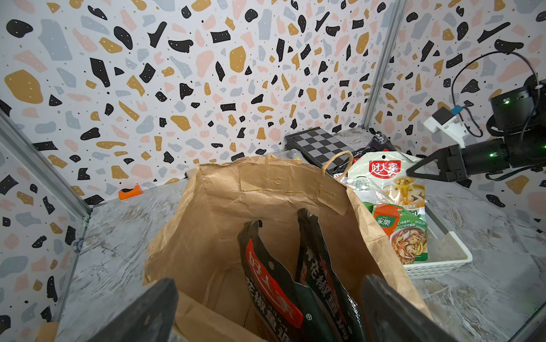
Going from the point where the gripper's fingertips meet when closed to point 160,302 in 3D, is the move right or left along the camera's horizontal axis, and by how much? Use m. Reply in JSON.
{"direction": "left", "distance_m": 0.045}

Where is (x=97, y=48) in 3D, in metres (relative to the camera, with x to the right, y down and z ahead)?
(-0.390, -0.276, 0.433)

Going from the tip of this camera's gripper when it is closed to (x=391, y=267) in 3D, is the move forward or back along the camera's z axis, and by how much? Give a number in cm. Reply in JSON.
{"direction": "forward", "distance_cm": 7.1}

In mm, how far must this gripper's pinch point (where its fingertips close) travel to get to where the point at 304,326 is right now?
114

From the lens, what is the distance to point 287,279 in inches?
7.42

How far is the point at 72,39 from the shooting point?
41.0 cm

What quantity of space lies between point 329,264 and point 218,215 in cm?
17.1

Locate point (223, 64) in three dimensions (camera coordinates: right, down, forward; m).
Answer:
(-0.138, -0.315, 0.569)

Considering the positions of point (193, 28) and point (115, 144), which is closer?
point (193, 28)

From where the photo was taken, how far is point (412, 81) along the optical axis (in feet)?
2.436

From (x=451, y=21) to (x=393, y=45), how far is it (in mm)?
182

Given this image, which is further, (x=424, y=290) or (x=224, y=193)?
(x=424, y=290)

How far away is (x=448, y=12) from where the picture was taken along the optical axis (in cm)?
60.5

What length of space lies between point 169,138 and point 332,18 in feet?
2.134

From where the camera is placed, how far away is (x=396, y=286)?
0.511 ft

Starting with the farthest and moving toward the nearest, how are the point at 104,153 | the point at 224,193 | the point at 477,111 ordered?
the point at 477,111, the point at 104,153, the point at 224,193

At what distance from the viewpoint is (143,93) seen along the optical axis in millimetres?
518

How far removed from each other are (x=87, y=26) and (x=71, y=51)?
0.062 meters

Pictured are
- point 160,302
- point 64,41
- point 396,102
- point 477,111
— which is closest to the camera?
point 160,302

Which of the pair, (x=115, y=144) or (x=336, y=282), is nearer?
(x=336, y=282)

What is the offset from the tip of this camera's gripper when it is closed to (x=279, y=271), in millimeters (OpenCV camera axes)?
(10, 38, 99)

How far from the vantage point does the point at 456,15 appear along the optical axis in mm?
591

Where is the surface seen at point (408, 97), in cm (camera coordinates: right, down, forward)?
(56.0, -30.4, 77.0)

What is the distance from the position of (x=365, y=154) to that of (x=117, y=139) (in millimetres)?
682

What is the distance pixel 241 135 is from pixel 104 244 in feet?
1.650

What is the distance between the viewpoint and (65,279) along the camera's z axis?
0.476m

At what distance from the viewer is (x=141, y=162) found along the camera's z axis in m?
0.612
